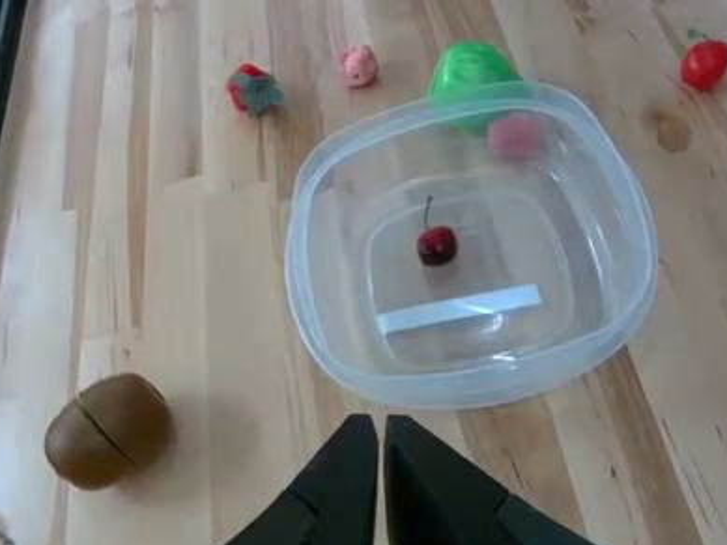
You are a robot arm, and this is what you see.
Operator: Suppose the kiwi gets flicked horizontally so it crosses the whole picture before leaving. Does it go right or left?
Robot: right
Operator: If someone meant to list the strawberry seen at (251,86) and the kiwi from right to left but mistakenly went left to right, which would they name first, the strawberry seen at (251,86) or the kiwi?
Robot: the kiwi
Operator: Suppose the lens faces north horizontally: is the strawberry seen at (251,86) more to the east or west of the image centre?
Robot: west
